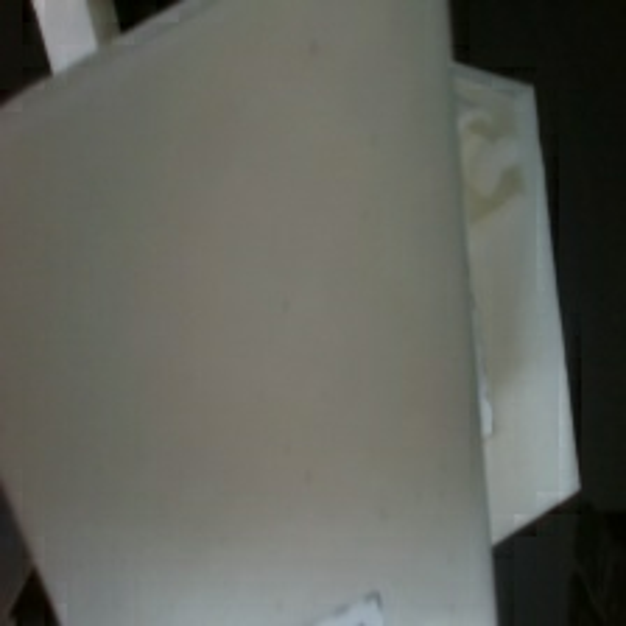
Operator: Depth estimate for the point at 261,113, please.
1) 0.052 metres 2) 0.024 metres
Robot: 1
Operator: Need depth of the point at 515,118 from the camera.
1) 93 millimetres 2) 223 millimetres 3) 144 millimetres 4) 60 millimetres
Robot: 1
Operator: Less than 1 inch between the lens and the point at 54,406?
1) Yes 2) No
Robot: 2
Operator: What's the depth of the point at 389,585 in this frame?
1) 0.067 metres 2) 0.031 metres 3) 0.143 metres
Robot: 1
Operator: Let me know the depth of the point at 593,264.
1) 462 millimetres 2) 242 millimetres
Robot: 2
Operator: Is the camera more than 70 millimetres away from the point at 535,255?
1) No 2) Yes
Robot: 2
